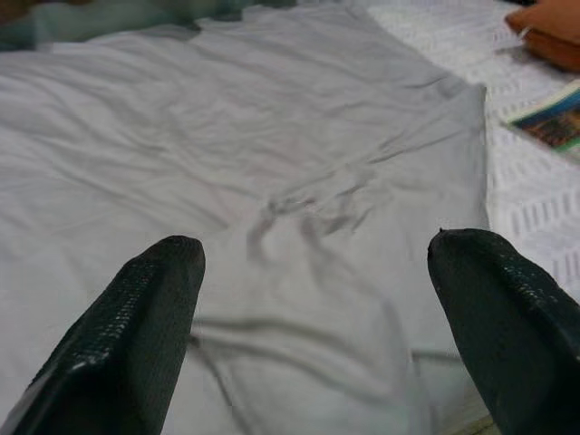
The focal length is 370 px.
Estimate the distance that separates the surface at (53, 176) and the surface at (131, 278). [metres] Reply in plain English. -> Straight line: 0.531 meters.
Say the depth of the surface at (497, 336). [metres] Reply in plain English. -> It's 0.069 meters away.
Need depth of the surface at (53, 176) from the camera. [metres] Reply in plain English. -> The surface at (53, 176) sits about 0.503 meters away.
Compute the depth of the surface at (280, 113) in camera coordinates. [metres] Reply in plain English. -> 0.603 meters from the camera.
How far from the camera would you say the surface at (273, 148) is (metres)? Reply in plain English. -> It's roughly 0.537 meters from the lens.
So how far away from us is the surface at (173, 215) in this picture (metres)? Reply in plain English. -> 0.444 meters or so.
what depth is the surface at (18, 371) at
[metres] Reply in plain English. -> 0.312 meters or so.
